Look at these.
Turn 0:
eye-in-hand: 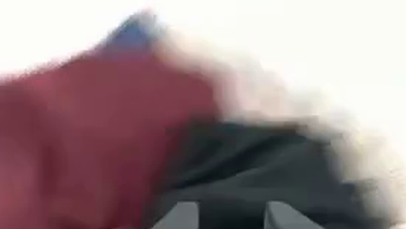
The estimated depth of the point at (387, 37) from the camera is 44 cm.
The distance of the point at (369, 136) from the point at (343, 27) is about 11 cm.
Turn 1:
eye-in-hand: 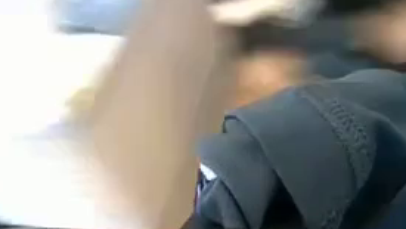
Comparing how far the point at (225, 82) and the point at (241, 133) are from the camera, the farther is the point at (225, 82).
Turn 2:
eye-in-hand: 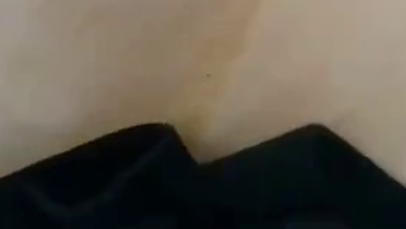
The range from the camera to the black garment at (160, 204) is 10 cm.
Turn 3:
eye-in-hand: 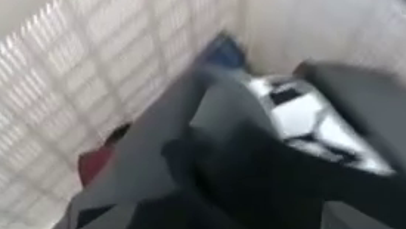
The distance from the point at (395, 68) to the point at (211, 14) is 12 cm.
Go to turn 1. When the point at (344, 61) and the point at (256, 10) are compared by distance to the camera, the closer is the point at (344, 61).
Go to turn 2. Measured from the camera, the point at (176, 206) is 10 cm away.
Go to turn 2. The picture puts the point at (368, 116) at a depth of 10 cm.
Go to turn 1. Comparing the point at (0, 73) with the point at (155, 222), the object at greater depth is the point at (0, 73).
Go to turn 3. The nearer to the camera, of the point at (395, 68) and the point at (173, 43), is the point at (395, 68).
